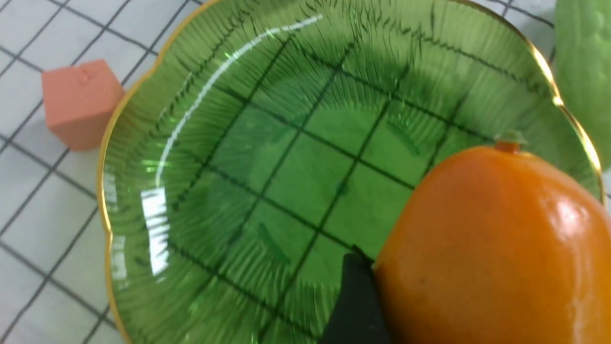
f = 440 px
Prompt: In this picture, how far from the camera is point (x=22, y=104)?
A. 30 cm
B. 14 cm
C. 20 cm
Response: A

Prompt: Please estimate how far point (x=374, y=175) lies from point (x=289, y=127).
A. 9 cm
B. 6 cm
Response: B

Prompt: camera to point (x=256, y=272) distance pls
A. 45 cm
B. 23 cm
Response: B

